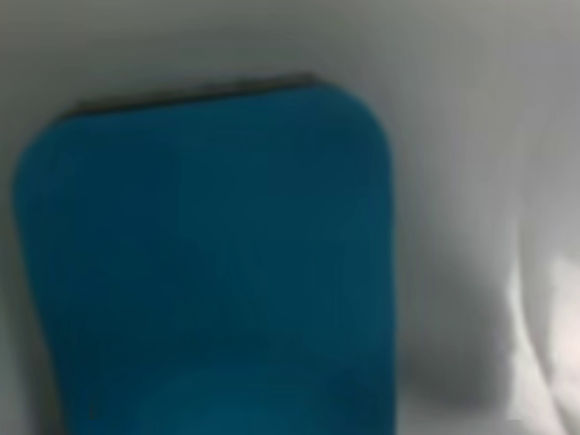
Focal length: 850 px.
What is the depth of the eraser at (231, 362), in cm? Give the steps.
Real size: about 4.5 cm
Edges: (52, 368), (393, 357)
Apparent size = sqrt((393 - 52)^2 + (368 - 357)^2) = 341 px
Depth = focal length * real size / apparent size = 850 * 4.5 / 341 = 11.2 cm
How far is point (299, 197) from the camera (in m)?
0.10
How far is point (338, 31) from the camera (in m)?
0.10
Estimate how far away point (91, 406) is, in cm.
11.3
